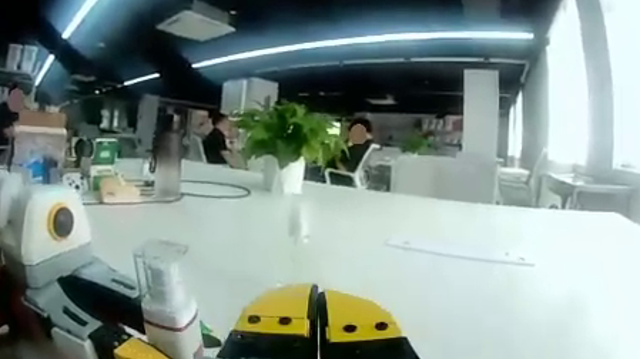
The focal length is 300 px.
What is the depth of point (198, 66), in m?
5.18
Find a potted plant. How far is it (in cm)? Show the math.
Position in the image: (290, 134)
Edge pixels: (262, 158), (327, 116)
Apparent size = √((327 − 262)² + (158 − 116)²) = 77 px
Physical size ≈ 25.6 cm
Depth = focal length × physical size / apparent size = 300 × 25.6 / 77 = 99.7 cm
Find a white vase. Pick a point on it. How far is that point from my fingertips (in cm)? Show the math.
Where the fingertips would meet: at (354, 267), depth ≈ 12.8 cm
White vase: at (280, 180), depth ≈ 100.8 cm
Ahead = object depth − fingertip depth = 100.8 − 12.8 = 88.0 cm
Right of the fingertips ≈ -17.8 cm
Down from the fingertips ≈ 6.6 cm
Distance = √(ahead² + right² + down²) = √(88.0² + (-17.8)² + 6.6²) = 90.0 cm
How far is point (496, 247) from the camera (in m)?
0.53
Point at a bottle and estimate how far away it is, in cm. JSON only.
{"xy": [168, 305], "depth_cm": 12.8}
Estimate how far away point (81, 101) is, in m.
4.37
